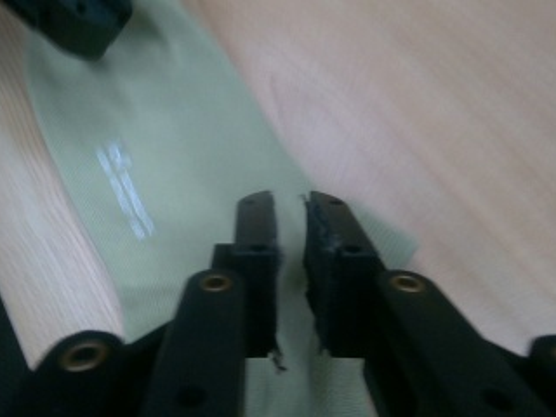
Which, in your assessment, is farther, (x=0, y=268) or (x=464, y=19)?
(x=464, y=19)

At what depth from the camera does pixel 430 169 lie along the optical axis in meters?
0.146

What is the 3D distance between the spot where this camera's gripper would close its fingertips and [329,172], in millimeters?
41

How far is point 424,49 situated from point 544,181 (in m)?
0.072

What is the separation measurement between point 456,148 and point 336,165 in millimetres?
48

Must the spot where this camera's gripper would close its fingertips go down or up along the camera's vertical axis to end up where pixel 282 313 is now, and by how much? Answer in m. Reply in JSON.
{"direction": "down", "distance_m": 0.020}

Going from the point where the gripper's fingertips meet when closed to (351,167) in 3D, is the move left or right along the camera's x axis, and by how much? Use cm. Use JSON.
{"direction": "right", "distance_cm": 2.7}

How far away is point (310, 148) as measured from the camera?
14.5cm

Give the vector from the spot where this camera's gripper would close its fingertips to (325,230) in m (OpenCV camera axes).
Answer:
(0.010, -0.004, -0.026)

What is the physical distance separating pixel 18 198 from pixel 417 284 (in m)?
0.135

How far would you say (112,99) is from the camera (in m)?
0.141

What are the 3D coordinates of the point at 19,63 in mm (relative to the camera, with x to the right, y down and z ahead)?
(-109, -62, 151)

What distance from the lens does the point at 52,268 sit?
0.123 m

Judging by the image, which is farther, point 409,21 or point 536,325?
point 409,21

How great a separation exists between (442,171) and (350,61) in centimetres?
5.9

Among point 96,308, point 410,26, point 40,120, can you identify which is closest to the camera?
point 96,308

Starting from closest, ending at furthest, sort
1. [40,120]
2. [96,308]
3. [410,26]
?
1. [96,308]
2. [40,120]
3. [410,26]

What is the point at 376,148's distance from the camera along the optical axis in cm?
14.8

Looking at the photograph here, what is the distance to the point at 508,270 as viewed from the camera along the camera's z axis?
13.4 centimetres

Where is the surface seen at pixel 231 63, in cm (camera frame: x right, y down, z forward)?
(-2.0, -6.1, 15.7)

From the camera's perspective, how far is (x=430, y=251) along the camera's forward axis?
0.134 meters

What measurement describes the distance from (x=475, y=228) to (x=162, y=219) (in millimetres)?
108

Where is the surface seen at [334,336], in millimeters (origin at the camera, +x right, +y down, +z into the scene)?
(12, 26, 79)

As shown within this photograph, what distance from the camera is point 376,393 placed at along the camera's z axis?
72 millimetres

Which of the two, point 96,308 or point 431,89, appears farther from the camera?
point 431,89

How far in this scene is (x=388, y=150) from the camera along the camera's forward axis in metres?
0.148

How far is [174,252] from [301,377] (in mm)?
49
